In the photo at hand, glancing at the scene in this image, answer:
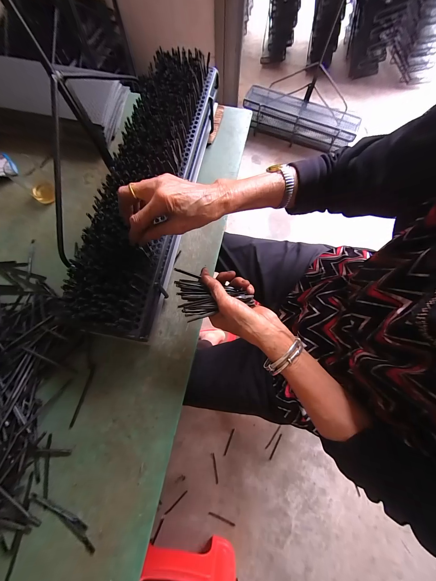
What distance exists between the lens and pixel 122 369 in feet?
1.326

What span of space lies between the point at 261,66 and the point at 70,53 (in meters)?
1.412

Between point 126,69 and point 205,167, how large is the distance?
1.028 meters

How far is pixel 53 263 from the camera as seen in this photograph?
465 millimetres

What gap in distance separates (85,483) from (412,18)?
2.490 meters

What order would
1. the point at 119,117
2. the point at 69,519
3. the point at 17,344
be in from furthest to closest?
1. the point at 119,117
2. the point at 17,344
3. the point at 69,519

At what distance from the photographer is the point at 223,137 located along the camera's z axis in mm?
555

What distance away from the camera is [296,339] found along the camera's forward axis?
295mm

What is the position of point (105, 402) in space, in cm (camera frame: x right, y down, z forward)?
(-20.1, 20.0, 39.2)

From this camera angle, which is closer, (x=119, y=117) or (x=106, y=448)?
(x=106, y=448)

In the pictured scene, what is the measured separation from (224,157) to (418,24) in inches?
72.14

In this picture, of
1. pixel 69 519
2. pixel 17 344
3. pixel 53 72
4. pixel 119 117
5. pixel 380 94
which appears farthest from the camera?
pixel 380 94

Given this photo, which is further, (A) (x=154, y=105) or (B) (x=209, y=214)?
(A) (x=154, y=105)

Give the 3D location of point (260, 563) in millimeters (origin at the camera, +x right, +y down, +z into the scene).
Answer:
(155, 985, 794)

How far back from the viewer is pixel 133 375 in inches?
15.80

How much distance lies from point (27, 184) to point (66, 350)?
379mm

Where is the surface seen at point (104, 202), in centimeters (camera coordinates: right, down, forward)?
(-18.8, -14.7, 36.6)

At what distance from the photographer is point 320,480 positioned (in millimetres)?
879

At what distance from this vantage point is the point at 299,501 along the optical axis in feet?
2.765

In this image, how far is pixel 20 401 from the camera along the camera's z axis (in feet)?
1.247

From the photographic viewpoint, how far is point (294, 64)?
1740mm

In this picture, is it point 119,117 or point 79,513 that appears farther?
point 119,117

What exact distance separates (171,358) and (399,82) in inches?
88.81
